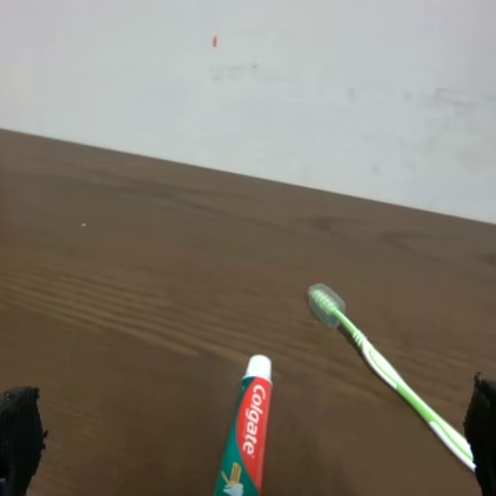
Input: From the camera's view, is the claim 'the green toothbrush at <327, 303> is not left of the red-and-green toothpaste tube at <240, 476>' mistaken?
Output: No
Input: If you set aside whichever of the green toothbrush at <327, 303> and the red-and-green toothpaste tube at <240, 476> is farther from the camera, is the red-and-green toothpaste tube at <240, 476> what remains?
Output: Yes
Input: Imagine looking back at the camera from the far side of the scene. Would the green toothbrush at <327, 303> be on your left or right compared to the red-and-green toothpaste tube at <240, 476>?
Output: Left
Input: If a ripple spread out evenly in all directions from the camera, which object would it pass first, the green toothbrush at <327, 303> or the red-and-green toothpaste tube at <240, 476>?
Output: The red-and-green toothpaste tube
Input: If you crop this photo from the top edge downward, is the red-and-green toothpaste tube at <240, 476> the last of the two to be cut away, compared with the green toothbrush at <327, 303>?
Output: Yes
